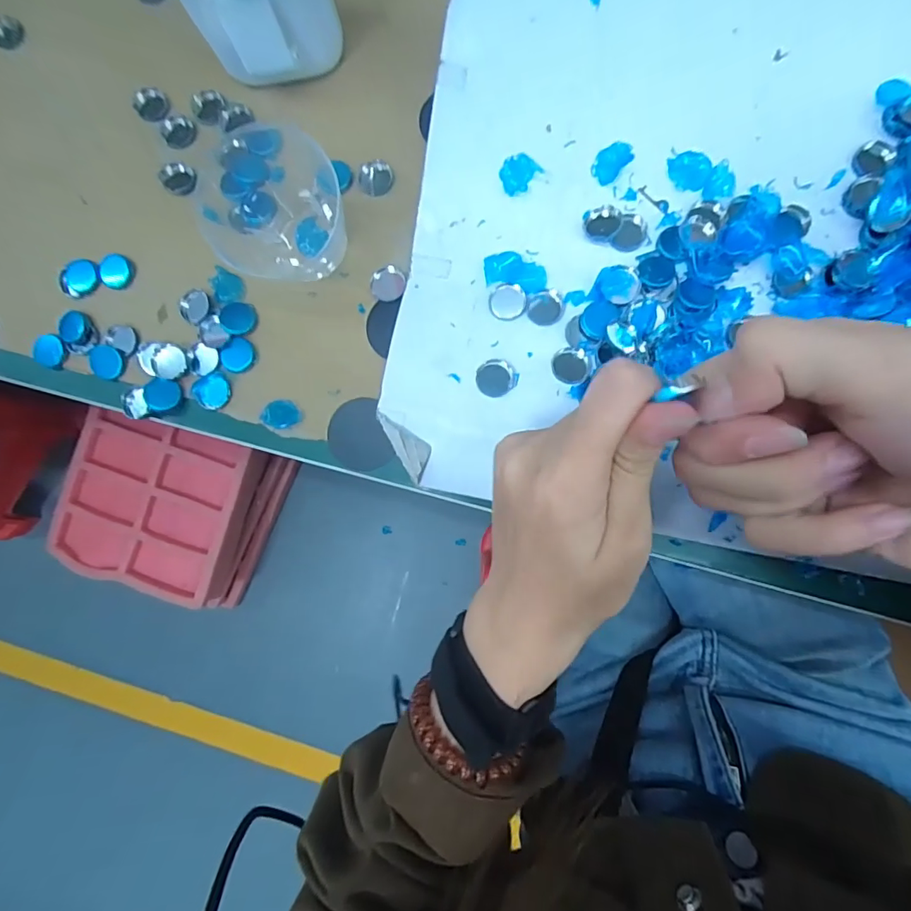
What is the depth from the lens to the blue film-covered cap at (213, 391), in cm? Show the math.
Edges: (190, 391), (231, 391)
Actual size across the line of sight ≈ 2.2 cm
Size in the image = 231 − 190 = 41 px
Focal length ≈ 480 px
Distance from the camera = focal length × actual size ÷ size in the image = 480 × 2.2 ÷ 41 = 25.8 cm
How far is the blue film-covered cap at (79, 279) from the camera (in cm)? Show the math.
Edges: (58, 279), (99, 279)
Actual size across the line of sight ≈ 2.3 cm
Size in the image = 99 − 58 = 41 px
Distance from the camera = focal length × actual size ÷ size in the image = 480 × 2.3 ÷ 41 = 26.9 cm
